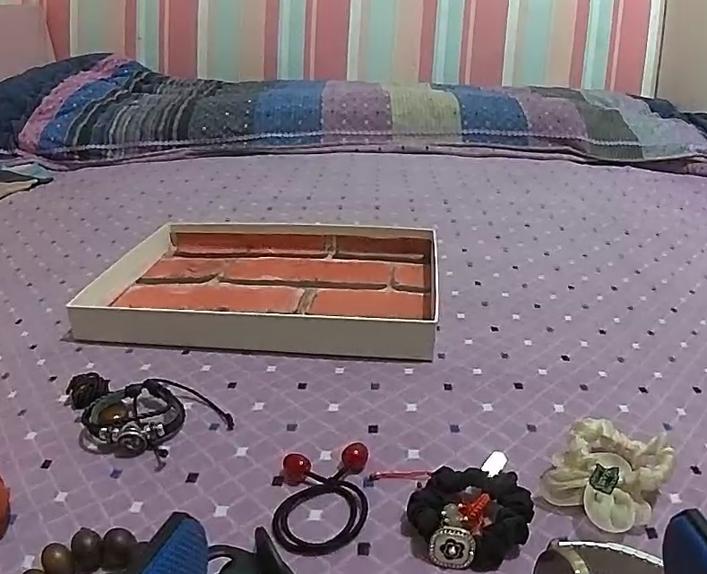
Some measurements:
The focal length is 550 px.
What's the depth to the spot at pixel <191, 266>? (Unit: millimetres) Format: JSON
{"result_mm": 620}
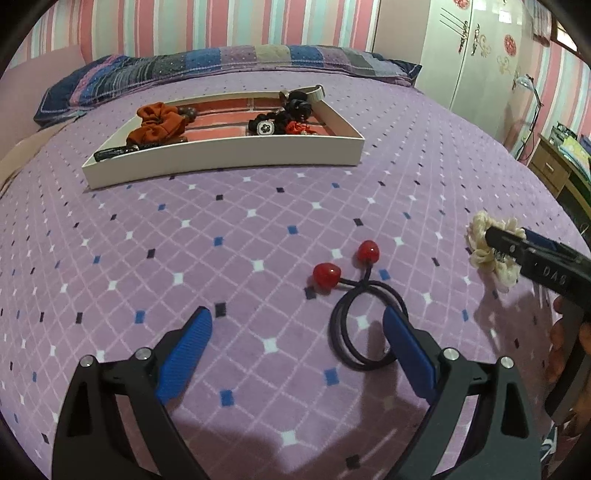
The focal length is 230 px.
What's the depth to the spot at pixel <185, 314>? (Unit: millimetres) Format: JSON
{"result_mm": 114}
